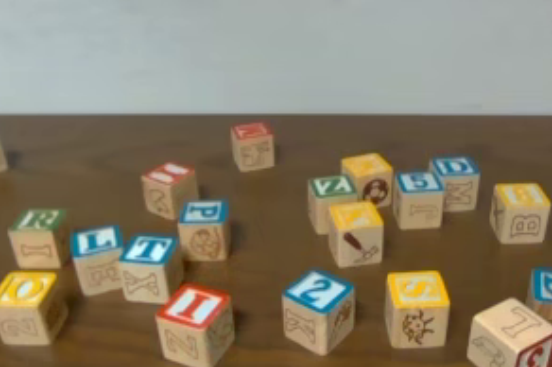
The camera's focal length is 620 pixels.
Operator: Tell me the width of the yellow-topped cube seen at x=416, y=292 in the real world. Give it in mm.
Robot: approx. 33 mm
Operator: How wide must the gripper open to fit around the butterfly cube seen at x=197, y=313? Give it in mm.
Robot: approx. 45 mm
